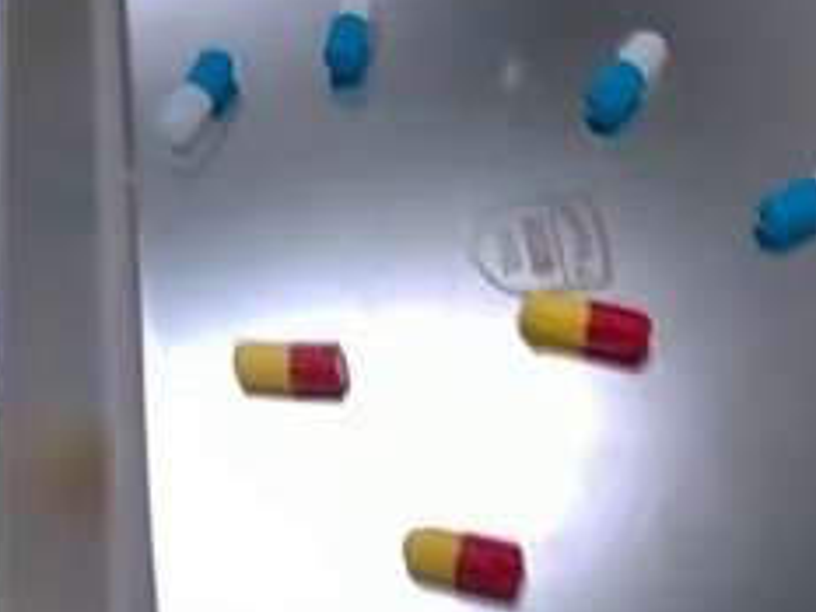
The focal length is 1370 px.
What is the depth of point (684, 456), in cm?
22.5
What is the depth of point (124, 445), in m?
0.231
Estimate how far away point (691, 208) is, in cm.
24.9
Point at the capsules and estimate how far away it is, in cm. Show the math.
Pixel: (590, 326)
Edges: (519, 314), (649, 342)
Span in the image = sqrt((649 - 519)**2 + (342 - 314)**2) = 133 px
Actual span ~ 2.2 cm
Distance = focal length * actual span / span in the image = 1370 * 2.2 / 133 = 22.7 cm
